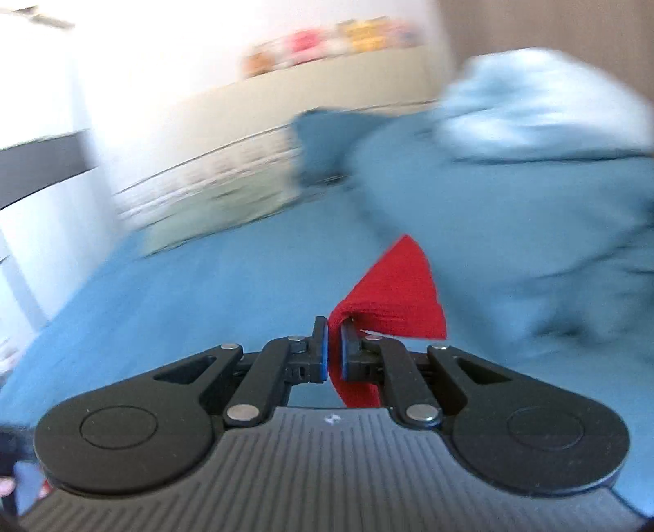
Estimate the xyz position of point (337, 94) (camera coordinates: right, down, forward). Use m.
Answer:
(0.021, -0.757, 1.240)

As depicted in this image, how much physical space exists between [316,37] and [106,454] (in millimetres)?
1588

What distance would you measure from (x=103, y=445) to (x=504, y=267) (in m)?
0.358

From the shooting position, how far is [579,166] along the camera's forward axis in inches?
10.34

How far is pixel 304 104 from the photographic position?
49.49 inches

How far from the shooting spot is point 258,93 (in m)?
1.238

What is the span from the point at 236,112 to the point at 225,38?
45.2 centimetres

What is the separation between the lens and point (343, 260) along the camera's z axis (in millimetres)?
627

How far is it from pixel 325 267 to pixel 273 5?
4.680ft

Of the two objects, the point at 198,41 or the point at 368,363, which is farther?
the point at 198,41

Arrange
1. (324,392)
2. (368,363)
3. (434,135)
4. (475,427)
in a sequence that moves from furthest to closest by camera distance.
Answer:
(434,135)
(324,392)
(368,363)
(475,427)

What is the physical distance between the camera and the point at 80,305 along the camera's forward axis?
788 mm

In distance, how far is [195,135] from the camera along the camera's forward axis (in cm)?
129.7

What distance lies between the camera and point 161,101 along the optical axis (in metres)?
1.261

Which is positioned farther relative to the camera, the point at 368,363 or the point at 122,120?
the point at 122,120

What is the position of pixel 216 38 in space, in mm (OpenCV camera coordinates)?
(-596, -1139, 1167)

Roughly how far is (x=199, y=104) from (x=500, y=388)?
1.588 meters

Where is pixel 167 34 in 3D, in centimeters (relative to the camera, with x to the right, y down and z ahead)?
(-89.7, -123.4, 112.2)

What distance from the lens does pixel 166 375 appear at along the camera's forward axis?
0.231ft

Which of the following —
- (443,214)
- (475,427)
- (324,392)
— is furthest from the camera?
(443,214)

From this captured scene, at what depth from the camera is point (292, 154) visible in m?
1.333

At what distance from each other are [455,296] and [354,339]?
346 millimetres

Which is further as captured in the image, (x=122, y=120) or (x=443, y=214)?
(x=122, y=120)
